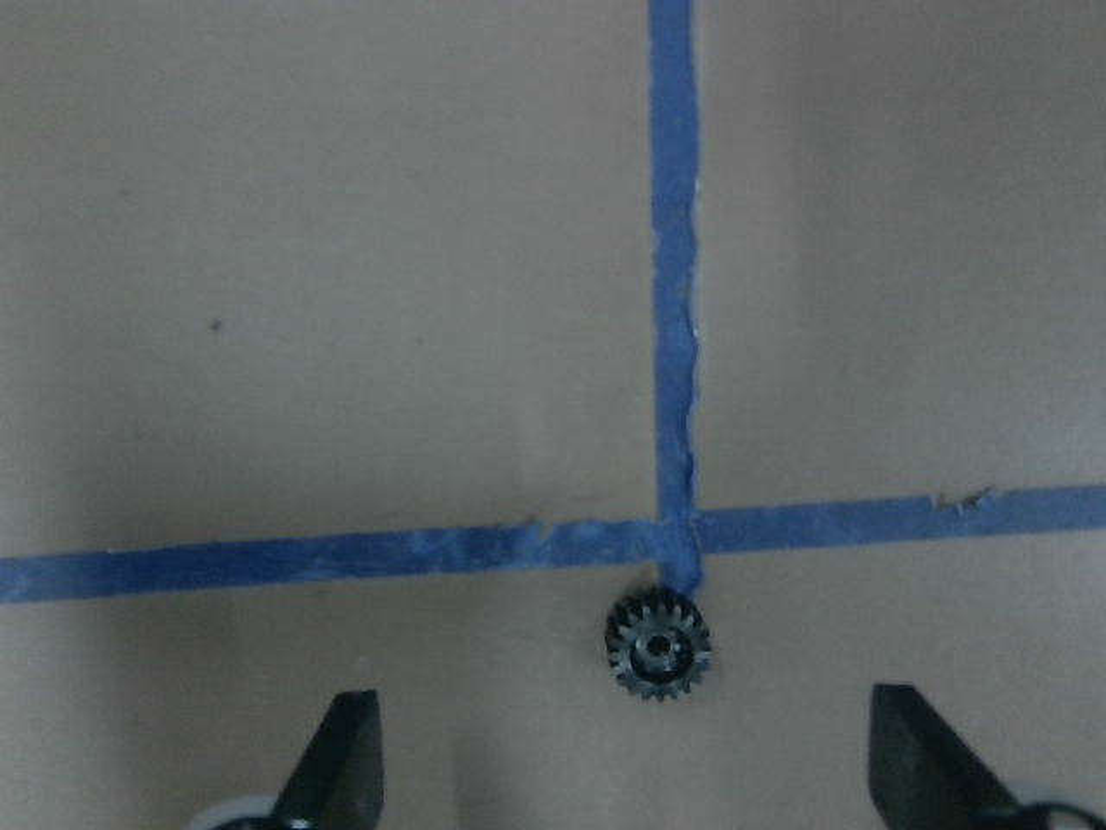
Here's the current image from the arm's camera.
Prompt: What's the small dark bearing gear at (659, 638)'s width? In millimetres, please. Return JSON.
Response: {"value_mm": 22}

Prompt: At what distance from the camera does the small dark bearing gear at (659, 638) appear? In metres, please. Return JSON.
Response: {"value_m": 0.170}

